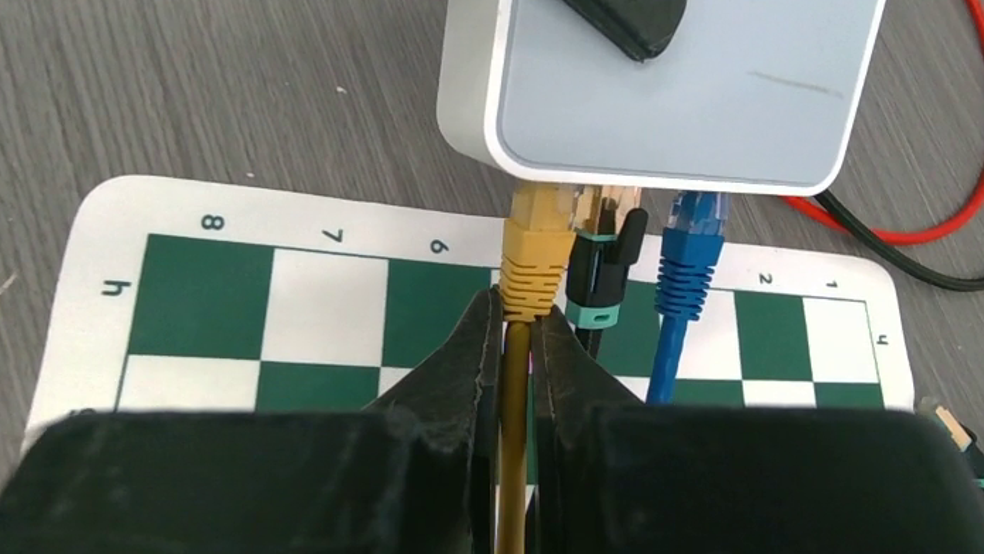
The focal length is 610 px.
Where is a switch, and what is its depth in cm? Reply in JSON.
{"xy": [678, 55], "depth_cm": 11.8}
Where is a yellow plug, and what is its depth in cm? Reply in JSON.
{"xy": [540, 245], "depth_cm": 12.9}
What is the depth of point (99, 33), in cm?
20.1
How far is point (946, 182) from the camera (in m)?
0.328
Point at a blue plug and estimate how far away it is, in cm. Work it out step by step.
Position in the image: (685, 254)
Edges: (657, 290), (703, 304)
Size in pixels = √((703 − 657)² + (304 − 290)²) = 48 px
Real size ≈ 1.2 cm
Depth = focal length × real size / size in pixels = 610 × 1.2 / 48 = 15.2 cm
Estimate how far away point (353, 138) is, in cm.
22.1
